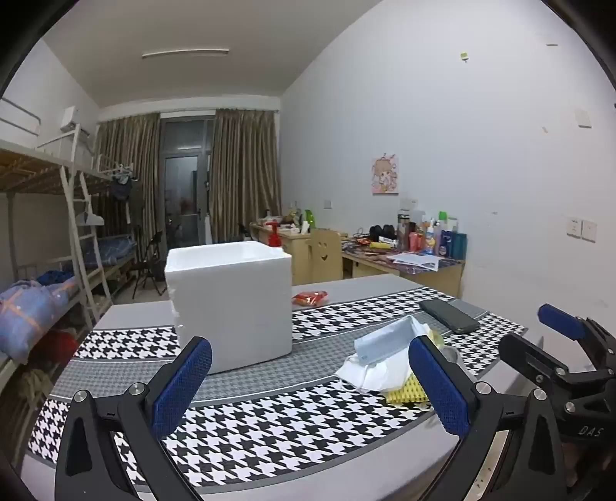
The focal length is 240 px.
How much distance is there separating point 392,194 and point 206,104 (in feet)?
11.703

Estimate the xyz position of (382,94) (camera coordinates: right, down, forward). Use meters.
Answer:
(0.589, -1.414, 1.480)

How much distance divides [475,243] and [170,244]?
4.120m

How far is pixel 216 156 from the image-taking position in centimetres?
337.2

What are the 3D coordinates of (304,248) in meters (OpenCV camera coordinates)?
(-0.045, -0.173, 2.051)

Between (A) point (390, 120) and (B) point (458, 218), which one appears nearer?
(B) point (458, 218)

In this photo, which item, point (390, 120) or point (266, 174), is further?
point (266, 174)

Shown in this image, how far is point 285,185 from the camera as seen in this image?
11.952 feet

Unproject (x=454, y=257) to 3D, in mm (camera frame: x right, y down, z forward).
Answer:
(816, -65, 1159)

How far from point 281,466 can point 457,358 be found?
25.0 centimetres

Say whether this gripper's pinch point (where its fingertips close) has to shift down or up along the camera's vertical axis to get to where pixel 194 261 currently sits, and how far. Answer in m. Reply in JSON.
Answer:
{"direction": "up", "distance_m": 0.048}

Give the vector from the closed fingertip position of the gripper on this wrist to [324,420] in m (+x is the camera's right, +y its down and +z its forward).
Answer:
(0.017, 0.139, 0.102)

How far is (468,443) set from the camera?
40mm

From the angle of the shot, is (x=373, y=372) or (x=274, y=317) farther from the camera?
(x=274, y=317)

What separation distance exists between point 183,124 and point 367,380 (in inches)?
175.78

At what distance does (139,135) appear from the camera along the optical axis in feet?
8.748

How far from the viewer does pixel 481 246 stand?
1044 millimetres

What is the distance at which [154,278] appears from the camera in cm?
293.3

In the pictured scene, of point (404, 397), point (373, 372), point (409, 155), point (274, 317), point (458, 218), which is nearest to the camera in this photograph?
point (404, 397)

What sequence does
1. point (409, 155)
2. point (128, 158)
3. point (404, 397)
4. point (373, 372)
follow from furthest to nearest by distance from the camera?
point (128, 158) → point (409, 155) → point (373, 372) → point (404, 397)

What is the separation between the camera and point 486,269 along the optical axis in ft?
3.371

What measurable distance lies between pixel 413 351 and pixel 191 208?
4.157 m

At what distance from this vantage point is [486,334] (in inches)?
15.17

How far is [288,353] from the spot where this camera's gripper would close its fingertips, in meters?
0.262

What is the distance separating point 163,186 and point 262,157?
1778 mm

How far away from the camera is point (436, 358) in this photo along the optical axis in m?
0.083

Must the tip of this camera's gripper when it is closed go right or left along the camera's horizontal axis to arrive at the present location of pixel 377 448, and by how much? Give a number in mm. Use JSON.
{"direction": "right", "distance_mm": 71}
